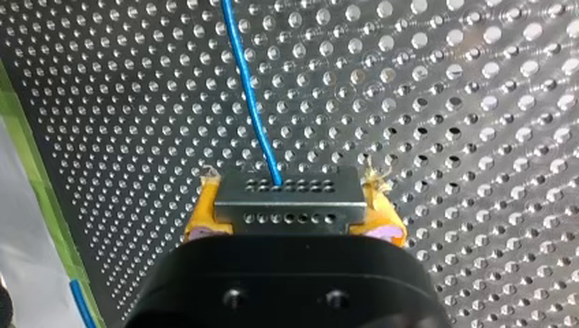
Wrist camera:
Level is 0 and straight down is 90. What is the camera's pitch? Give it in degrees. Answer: Around 54°
